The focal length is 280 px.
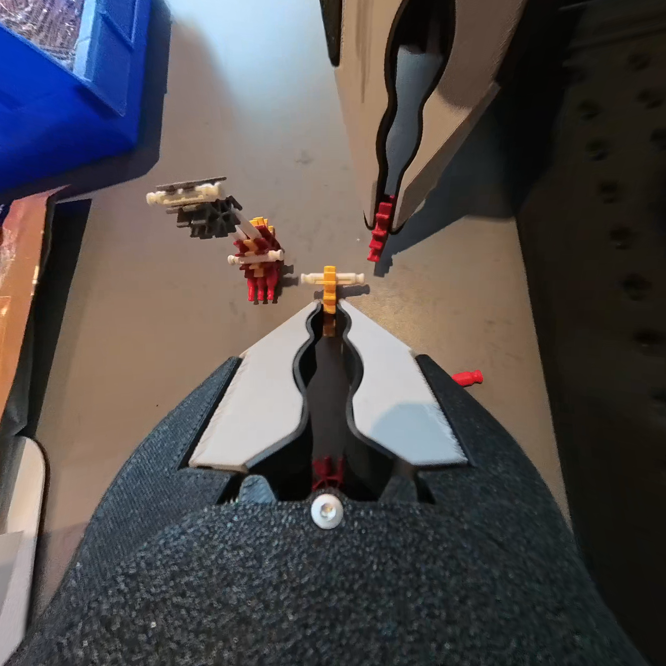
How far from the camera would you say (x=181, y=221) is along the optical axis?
116 millimetres

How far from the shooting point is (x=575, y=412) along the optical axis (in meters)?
0.112

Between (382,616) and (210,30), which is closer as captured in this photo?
(382,616)

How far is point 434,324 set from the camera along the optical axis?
0.145 meters

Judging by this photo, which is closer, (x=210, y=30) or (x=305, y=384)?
(x=305, y=384)

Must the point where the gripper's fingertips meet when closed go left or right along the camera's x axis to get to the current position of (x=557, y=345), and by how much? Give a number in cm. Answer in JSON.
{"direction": "right", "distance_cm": 9.6}

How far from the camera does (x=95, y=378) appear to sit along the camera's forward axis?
190 millimetres

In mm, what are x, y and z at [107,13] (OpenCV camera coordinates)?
(-150, -213, 186)

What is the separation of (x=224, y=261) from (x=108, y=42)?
0.169 metres

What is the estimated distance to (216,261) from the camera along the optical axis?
0.185 meters

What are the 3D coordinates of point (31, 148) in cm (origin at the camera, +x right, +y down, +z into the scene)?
(-23.2, -14.2, 21.5)

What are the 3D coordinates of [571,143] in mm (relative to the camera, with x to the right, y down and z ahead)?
(109, -86, 127)

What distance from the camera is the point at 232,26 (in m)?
0.226

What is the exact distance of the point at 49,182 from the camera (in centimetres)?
24.3

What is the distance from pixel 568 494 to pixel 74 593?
6.24 inches

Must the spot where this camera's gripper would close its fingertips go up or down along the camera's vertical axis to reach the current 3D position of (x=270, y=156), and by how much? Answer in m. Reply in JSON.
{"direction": "up", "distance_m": 0.105}

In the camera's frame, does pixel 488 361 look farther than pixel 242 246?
No

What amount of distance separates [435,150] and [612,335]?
0.102 m

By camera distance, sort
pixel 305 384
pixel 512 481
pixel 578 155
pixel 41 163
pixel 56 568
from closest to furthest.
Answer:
pixel 512 481, pixel 305 384, pixel 578 155, pixel 56 568, pixel 41 163

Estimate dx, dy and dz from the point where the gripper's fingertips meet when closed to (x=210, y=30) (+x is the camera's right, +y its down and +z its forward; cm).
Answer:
(-10.2, -23.6, 8.0)

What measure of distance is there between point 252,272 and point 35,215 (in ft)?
0.573

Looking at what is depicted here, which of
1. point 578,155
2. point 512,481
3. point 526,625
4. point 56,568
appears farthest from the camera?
point 56,568

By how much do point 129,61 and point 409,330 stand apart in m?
0.279

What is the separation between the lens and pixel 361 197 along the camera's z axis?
13.8cm

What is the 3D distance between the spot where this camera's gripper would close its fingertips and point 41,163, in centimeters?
28.3

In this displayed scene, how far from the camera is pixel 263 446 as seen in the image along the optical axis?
6.7 cm

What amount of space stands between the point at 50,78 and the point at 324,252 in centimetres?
19.4
